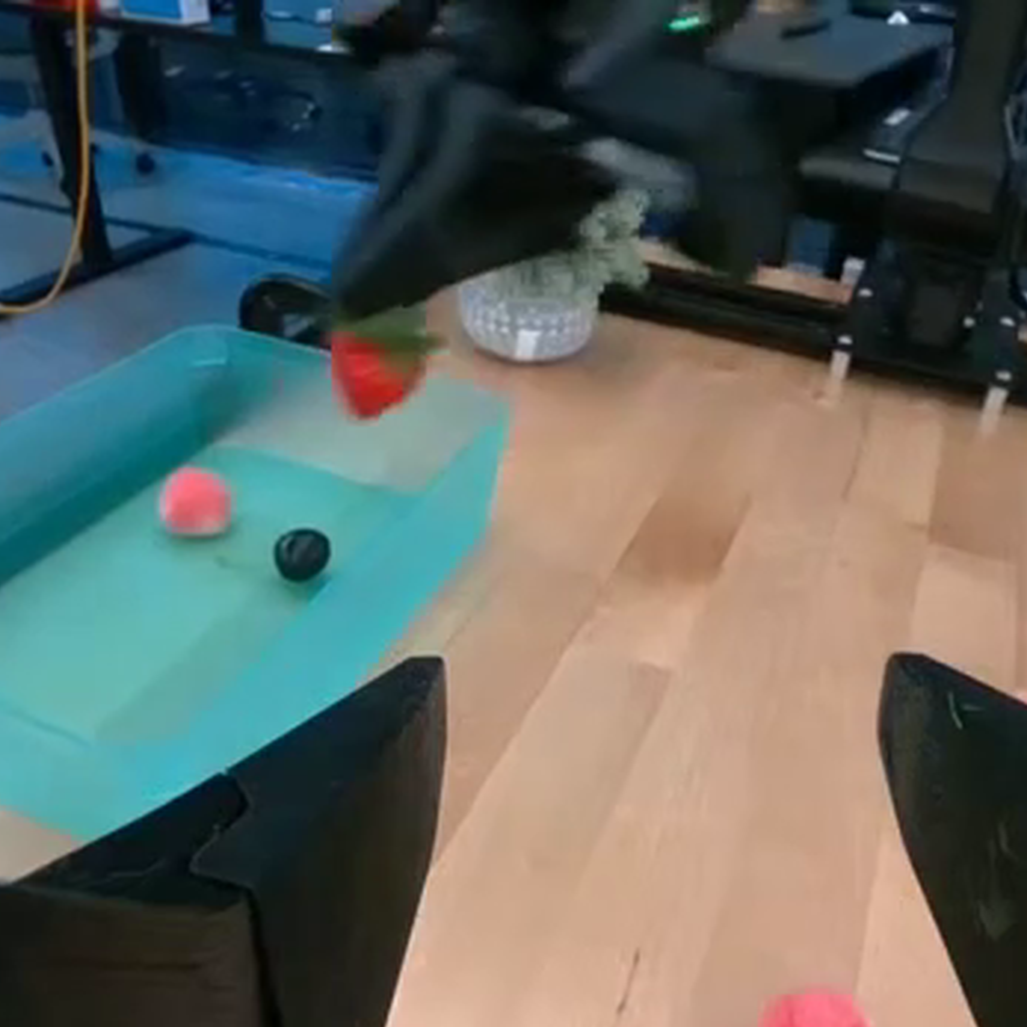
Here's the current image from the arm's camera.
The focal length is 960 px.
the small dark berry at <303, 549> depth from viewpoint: 42.9 centimeters
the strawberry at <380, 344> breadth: 3.1 centimeters
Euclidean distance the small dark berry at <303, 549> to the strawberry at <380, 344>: 15.2 centimeters
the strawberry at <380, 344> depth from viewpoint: 30.5 centimeters
